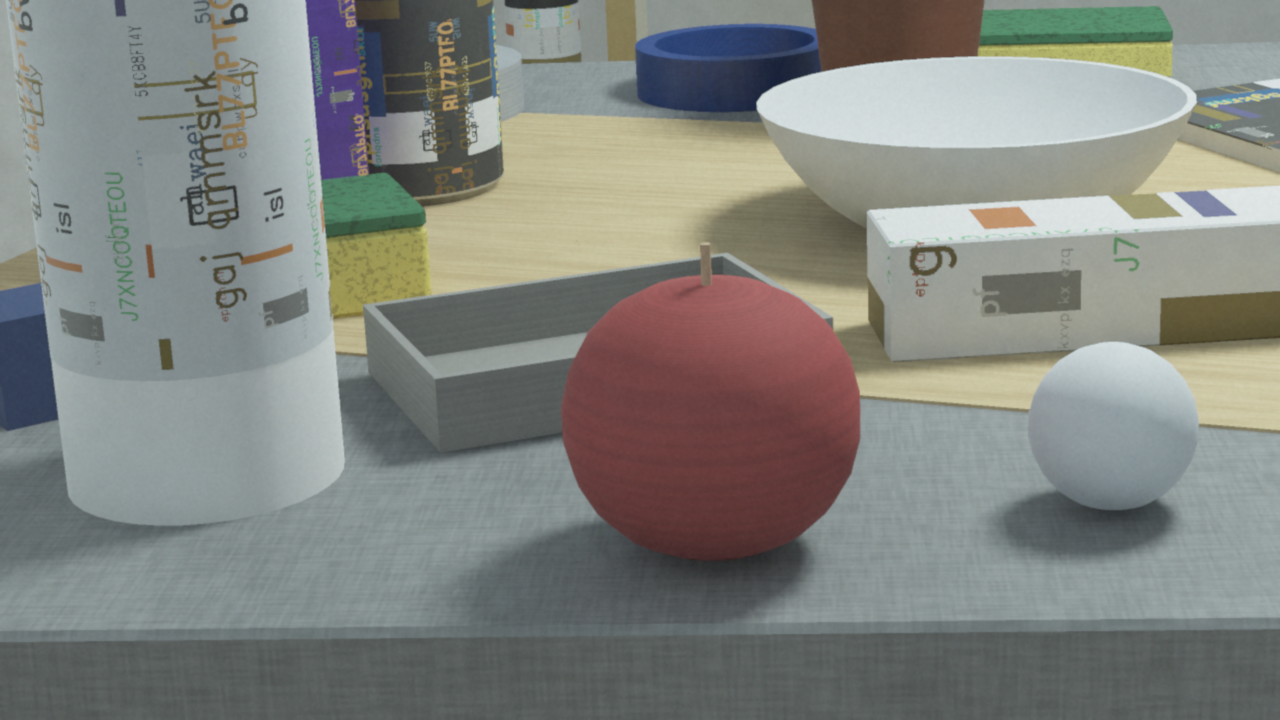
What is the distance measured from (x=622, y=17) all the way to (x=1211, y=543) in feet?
10.86

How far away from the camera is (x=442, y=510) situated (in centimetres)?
62.2

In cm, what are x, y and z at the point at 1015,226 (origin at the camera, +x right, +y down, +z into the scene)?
(11.5, -4.1, 72.1)

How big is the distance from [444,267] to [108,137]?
0.27 meters

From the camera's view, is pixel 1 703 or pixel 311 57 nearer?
pixel 1 703

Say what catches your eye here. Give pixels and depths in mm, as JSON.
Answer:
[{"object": "sponge", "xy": [1082, 36], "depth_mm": 1103}]

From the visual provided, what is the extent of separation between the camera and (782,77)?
107.9 centimetres

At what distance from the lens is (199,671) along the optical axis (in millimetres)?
557

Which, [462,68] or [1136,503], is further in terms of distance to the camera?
[462,68]

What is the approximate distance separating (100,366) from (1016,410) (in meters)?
0.26

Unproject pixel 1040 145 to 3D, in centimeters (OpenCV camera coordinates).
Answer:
(13.3, -7.1, 78.1)

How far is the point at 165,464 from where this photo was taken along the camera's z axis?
0.61m

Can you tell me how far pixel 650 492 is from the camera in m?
0.55

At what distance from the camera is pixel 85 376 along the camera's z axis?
2.016 feet

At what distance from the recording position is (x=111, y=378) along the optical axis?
61.0cm

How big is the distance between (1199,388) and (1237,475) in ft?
0.22

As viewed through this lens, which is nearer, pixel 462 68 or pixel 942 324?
pixel 942 324

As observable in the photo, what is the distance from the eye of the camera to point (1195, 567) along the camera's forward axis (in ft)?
1.85
